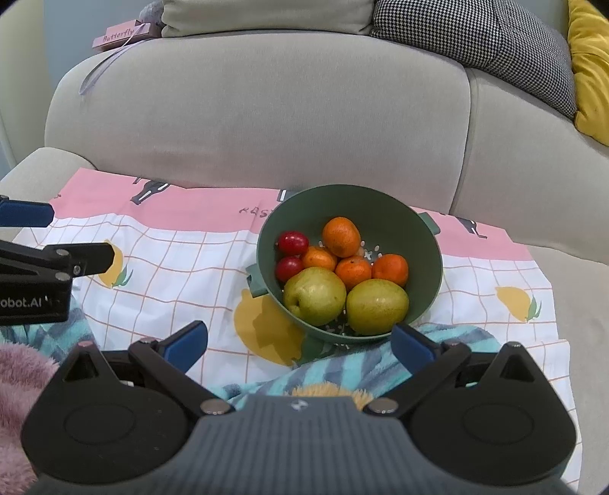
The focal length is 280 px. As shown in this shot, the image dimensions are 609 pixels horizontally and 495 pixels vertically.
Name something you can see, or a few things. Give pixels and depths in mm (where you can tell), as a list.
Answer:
- pink fluffy fabric (23, 377)
- green colander bowl (426, 244): 289 mm
- striped teal towel (343, 373): 214 mm

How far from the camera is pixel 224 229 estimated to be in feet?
1.22

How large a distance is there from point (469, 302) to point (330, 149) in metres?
0.29

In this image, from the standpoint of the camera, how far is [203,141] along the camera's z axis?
1.390 feet

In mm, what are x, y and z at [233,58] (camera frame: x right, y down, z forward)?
(-98, -321, 365)

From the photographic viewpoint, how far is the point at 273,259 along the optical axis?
296mm

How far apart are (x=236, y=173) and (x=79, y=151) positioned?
1.224 ft

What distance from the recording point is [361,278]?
30.0cm

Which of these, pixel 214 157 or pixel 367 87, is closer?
pixel 367 87

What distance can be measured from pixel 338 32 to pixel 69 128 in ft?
1.87

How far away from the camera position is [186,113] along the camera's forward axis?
40.4cm

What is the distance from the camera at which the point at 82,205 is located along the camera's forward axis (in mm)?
394

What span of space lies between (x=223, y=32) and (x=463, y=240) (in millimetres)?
514

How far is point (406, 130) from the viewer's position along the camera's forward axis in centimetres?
38.3

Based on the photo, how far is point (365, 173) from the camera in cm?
42.1

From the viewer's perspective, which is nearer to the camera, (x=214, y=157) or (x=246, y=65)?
(x=246, y=65)

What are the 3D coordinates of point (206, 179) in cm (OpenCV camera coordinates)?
(-14.9, -13.9, 45.6)
